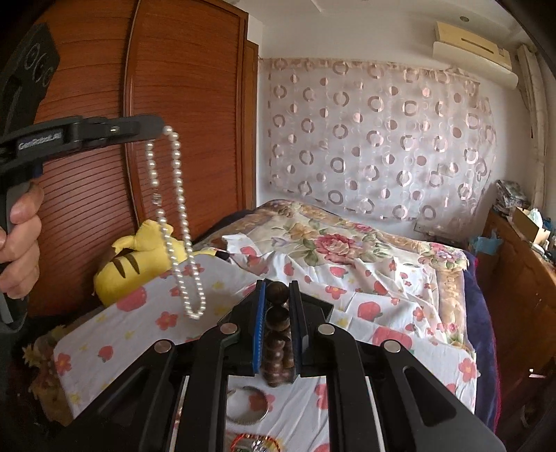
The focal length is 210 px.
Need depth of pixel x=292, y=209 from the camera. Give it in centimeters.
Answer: 136.4 centimeters.
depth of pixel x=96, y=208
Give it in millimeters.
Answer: 615 millimeters.
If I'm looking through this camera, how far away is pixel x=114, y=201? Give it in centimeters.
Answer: 68.5 centimeters.
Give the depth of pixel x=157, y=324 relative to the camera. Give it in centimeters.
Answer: 31.9 centimeters.
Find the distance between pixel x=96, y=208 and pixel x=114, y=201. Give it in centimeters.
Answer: 8.9 centimeters.
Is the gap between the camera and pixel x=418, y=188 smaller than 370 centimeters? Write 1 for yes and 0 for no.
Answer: 1
